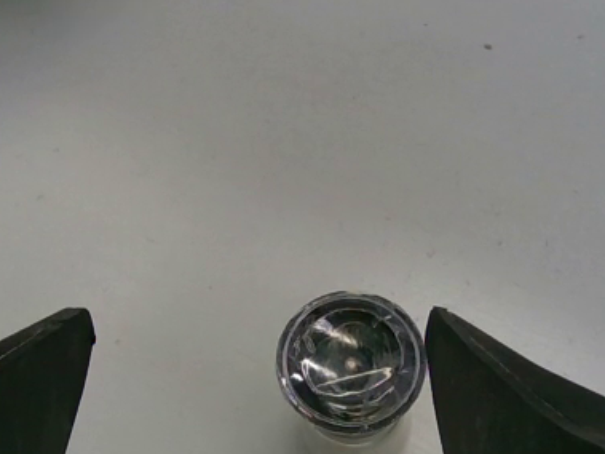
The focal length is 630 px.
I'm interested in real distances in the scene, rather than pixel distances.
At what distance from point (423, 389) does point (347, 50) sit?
0.290 meters

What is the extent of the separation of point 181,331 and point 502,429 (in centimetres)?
33.6

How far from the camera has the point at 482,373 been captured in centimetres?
11.0

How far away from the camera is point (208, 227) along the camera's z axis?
0.454 meters

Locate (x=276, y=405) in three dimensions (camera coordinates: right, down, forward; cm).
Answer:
(-1.6, 11.1, 38.4)

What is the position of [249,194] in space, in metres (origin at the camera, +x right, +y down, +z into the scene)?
(-0.039, -0.024, 0.466)

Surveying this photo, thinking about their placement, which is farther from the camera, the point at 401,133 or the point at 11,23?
the point at 11,23

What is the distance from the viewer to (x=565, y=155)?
0.458 metres

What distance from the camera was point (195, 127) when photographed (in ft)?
1.650

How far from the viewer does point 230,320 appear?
41.6 cm

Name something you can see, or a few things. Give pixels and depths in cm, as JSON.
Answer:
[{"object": "bench", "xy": [411, 71], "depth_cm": 51.2}, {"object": "cream shaker", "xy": [351, 378], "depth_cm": 25.9}]

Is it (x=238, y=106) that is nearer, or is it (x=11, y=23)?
(x=238, y=106)

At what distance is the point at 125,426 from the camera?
1.262 ft

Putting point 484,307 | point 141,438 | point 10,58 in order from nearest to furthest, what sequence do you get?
point 141,438
point 484,307
point 10,58

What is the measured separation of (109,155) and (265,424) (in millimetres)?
251

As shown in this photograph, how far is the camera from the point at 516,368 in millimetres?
105

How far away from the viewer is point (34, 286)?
442 millimetres

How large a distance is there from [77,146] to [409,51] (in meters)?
0.282
